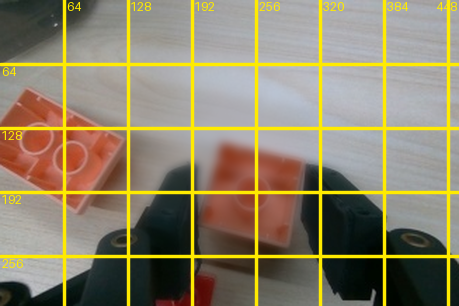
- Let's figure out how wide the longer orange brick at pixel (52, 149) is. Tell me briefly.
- About 3.0 centimeters, judging by the image.
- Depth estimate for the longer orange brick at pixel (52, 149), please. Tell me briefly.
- Depth: 11.6 centimeters.
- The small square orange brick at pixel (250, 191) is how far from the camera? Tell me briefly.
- 10.1 centimeters.
